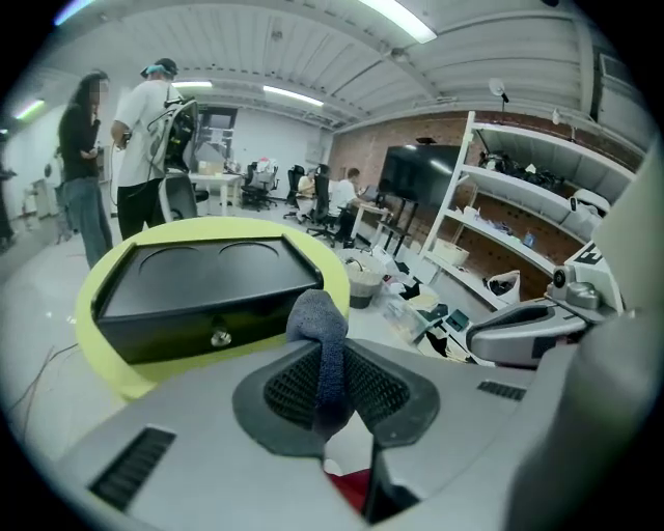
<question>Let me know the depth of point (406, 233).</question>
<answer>74.2 inches.</answer>
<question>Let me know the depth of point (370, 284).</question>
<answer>49.1 inches.</answer>
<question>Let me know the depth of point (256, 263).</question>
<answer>7.8 inches.</answer>
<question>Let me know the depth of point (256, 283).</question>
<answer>6.6 inches.</answer>
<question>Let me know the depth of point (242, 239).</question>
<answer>9.6 inches.</answer>
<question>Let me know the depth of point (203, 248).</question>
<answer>7.6 inches.</answer>
